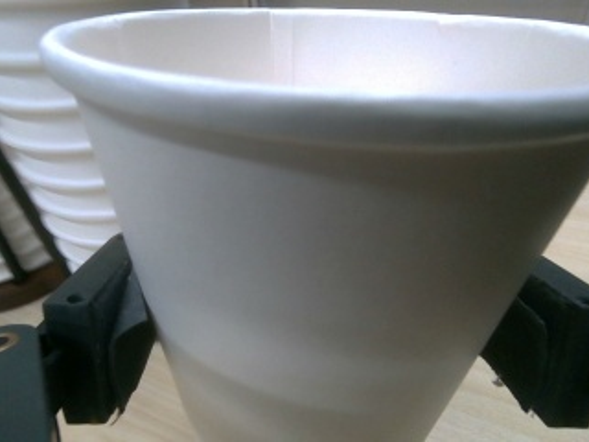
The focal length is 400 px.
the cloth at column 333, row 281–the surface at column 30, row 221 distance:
Not in frame.
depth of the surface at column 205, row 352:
6.2cm.
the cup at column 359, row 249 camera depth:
4.4cm.
